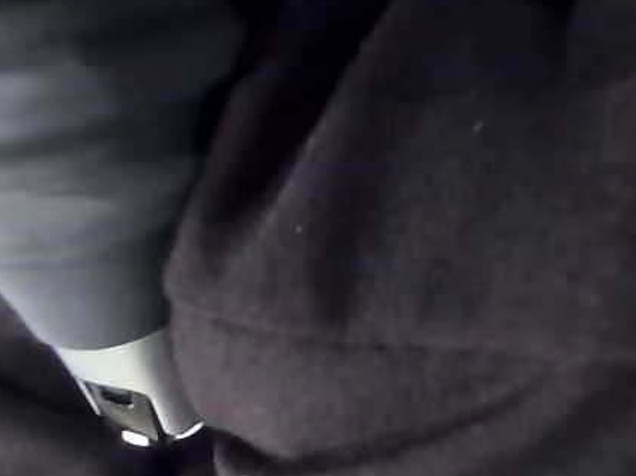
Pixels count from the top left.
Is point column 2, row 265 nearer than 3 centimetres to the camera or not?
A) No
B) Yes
A
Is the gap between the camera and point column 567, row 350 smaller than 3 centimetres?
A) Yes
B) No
B
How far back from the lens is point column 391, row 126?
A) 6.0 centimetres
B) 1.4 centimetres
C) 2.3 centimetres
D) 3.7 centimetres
A
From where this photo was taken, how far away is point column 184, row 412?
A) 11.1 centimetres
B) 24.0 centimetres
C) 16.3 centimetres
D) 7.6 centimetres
D
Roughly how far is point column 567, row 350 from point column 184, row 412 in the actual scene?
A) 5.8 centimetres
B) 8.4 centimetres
A
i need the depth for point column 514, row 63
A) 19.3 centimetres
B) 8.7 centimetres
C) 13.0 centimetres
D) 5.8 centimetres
D
